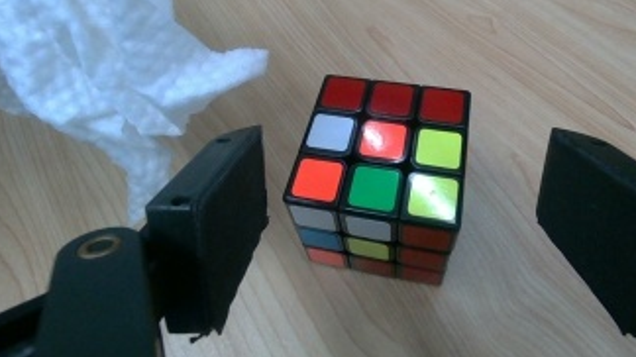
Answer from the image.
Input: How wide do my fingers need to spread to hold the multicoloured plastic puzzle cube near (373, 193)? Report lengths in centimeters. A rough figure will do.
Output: Probably around 5 cm.
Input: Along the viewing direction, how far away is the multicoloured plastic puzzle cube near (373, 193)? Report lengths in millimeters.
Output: Depth: 133 mm.
